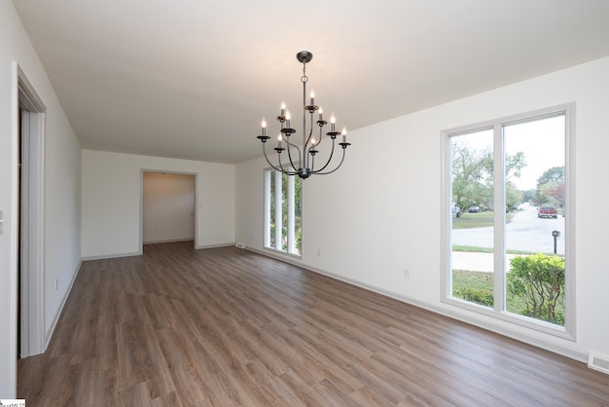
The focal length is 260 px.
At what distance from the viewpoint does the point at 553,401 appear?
70.2 inches

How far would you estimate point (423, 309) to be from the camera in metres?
3.32

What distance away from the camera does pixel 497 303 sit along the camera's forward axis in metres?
2.77

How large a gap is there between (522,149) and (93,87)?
4.51m

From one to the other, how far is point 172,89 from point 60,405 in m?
2.76

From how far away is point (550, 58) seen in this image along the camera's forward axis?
2171 millimetres

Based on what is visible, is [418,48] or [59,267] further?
[59,267]

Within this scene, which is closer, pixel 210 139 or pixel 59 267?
pixel 59 267

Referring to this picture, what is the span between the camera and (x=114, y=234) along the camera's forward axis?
6.22 meters

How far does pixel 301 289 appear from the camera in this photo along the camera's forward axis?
4040 mm

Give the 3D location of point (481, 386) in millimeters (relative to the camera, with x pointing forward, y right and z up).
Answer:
(1935, 1312, -1355)

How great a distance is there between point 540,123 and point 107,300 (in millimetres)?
5561

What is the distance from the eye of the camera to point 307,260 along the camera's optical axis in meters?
5.25

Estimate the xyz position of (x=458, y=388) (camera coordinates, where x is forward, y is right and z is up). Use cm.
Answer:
(191, 113, -135)

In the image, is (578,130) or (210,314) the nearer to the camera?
(578,130)

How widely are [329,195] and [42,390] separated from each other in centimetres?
402

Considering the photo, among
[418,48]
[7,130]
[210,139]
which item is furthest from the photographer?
[210,139]

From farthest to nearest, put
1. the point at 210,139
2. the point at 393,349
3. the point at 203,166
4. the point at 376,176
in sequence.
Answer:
the point at 203,166 → the point at 210,139 → the point at 376,176 → the point at 393,349

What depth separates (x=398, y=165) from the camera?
12.0ft

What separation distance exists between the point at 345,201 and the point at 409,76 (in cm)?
232

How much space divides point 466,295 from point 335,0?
3242 mm

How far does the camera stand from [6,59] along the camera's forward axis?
1.47 meters

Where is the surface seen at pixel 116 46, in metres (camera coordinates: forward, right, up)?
(2.00, -1.46, 1.22)
